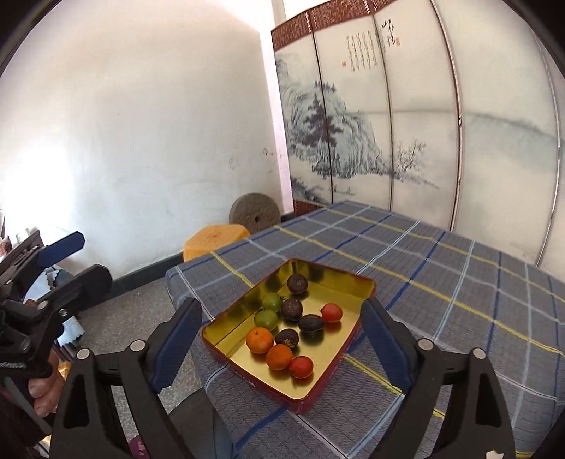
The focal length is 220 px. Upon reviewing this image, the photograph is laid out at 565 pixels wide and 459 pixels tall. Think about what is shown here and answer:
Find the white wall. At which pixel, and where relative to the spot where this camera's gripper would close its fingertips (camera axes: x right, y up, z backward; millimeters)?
(124,159), offset (-1120, 611, -1051)

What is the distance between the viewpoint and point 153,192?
1402 mm

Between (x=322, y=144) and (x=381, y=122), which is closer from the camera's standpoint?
(x=381, y=122)

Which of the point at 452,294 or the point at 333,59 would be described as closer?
the point at 452,294

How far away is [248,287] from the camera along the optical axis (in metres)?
0.44

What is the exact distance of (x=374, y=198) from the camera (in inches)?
51.21

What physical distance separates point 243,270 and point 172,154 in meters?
1.35

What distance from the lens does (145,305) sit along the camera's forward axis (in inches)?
52.35

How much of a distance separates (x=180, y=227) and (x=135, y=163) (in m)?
0.64

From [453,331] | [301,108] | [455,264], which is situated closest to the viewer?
[453,331]

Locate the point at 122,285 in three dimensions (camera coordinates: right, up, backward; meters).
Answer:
(-1.316, -0.380, -1.431)

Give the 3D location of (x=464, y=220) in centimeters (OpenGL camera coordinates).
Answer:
(80.7, 8.6, -70.1)

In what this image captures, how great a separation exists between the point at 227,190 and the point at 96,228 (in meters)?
1.13

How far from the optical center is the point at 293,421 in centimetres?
19.0

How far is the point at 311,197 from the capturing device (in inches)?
70.75

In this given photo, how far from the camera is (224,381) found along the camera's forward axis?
0.814 feet

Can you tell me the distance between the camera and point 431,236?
522 mm

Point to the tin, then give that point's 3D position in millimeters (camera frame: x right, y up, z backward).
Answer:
[327,356], at (67, -166, -272)

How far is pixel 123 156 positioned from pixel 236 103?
38.67 inches
